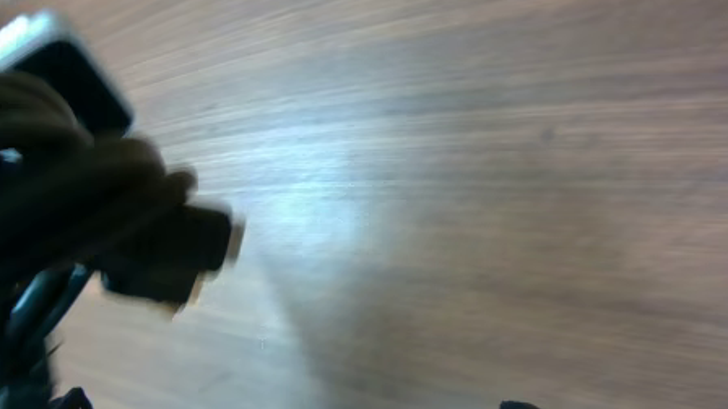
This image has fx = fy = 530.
camera-to-point at (181, 62) distance: 46.7 centimetres
the point at (525, 200) camera distance: 28.7 centimetres
lens-to-point at (277, 120) distance: 39.1 centimetres
